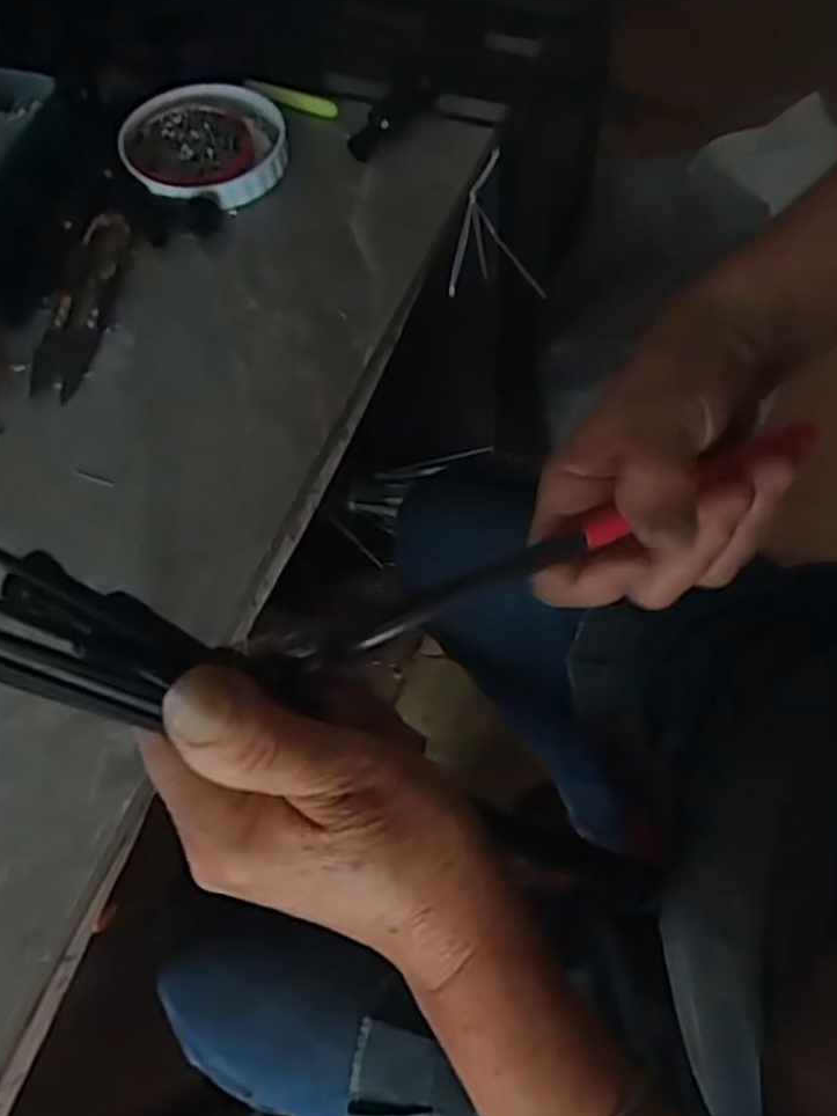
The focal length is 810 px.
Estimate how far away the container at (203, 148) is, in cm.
45.1
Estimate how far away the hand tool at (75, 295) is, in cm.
40.2
